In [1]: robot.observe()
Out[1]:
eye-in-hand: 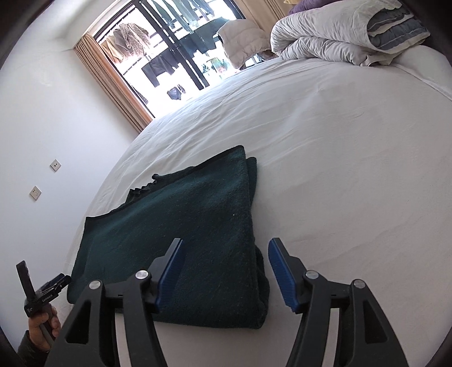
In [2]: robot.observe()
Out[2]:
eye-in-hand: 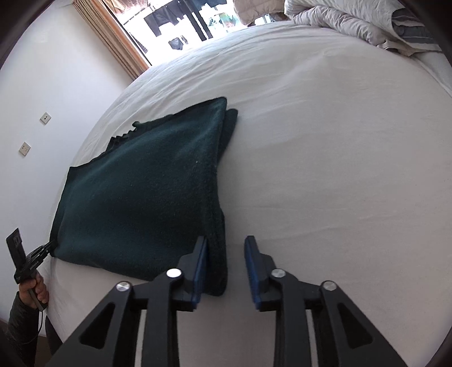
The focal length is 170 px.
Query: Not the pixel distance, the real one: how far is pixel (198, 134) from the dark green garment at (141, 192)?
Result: 3.8 inches
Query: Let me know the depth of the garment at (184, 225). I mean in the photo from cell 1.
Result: 8.0 inches
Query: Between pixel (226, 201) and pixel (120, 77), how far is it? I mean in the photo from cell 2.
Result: 98.1 inches
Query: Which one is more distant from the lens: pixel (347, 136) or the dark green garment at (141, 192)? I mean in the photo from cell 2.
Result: the dark green garment at (141, 192)
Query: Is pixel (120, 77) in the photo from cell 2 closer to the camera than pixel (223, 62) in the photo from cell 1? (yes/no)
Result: yes
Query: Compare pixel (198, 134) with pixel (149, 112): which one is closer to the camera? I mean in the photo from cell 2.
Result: pixel (198, 134)
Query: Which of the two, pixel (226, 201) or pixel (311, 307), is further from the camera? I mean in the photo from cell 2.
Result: pixel (226, 201)
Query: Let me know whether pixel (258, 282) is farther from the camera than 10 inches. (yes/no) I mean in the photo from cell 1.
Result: no
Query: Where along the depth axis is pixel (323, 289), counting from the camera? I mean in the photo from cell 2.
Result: 2.5 inches
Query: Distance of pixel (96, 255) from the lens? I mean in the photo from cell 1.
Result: 10.3 inches
